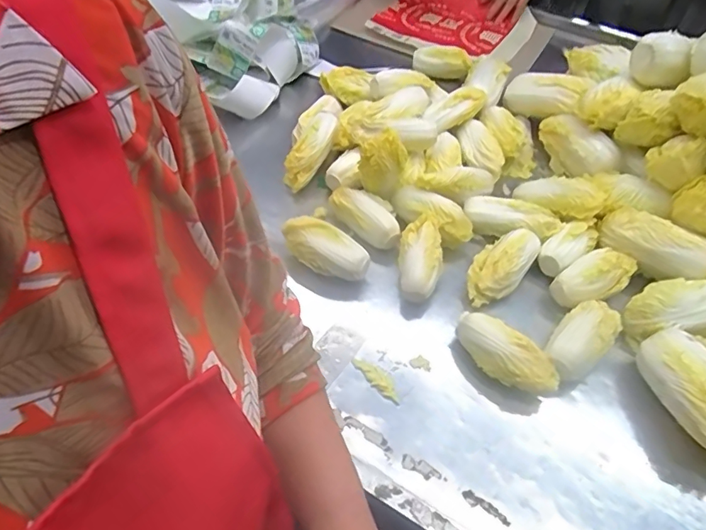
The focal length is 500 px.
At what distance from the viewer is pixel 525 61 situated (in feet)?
3.799

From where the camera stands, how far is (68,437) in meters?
0.182

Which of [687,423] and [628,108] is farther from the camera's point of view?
[628,108]

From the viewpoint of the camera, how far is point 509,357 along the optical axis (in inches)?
20.54

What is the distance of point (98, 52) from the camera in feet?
0.599

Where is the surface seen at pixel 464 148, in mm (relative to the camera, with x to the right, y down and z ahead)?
(170, -177, 768)

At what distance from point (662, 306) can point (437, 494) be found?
1.085 feet

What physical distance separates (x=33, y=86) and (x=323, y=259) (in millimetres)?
448

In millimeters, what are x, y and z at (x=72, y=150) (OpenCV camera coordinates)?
(-99, -40, 177)

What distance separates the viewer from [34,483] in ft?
0.569

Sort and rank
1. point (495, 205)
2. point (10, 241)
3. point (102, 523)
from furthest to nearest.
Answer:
point (495, 205) > point (102, 523) > point (10, 241)

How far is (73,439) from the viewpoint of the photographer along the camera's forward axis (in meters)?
0.183

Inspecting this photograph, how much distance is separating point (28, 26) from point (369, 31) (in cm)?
97.7

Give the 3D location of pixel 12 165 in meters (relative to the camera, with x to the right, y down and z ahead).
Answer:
(-0.114, -0.033, 0.168)

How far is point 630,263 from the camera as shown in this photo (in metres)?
0.607

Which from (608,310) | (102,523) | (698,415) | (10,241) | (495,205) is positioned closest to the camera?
(10,241)

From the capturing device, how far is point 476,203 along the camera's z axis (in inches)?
26.58

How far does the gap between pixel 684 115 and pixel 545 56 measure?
576mm

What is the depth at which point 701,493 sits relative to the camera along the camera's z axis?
0.481 m

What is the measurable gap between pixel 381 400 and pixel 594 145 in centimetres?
48.5

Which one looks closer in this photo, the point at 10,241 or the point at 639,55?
the point at 10,241

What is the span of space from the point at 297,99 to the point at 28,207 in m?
0.817
